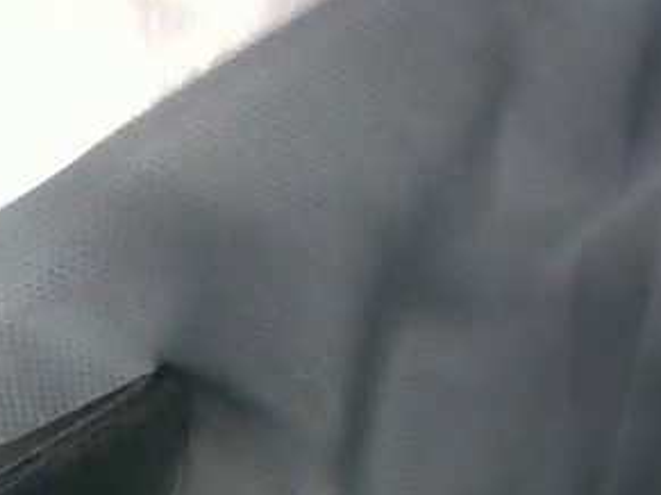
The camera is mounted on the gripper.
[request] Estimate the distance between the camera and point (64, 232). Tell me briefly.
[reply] About 14.6 centimeters from the camera.
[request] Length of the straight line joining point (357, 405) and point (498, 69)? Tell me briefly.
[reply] 6.0 centimeters or so.
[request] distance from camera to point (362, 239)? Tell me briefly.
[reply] About 14.2 centimeters from the camera.
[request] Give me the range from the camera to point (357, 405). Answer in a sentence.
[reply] It's roughly 15.0 centimeters from the lens.
